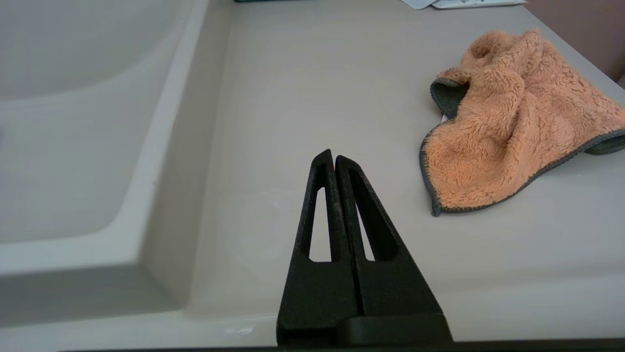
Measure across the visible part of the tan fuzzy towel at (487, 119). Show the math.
Actual span ≈ 14.2 cm
Edges: (420, 149), (583, 78)
Span in pixels = √((583 − 420)² + (149 − 78)²) = 178 px
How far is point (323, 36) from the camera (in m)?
0.345
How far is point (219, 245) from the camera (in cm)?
21.1
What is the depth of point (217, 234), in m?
0.216
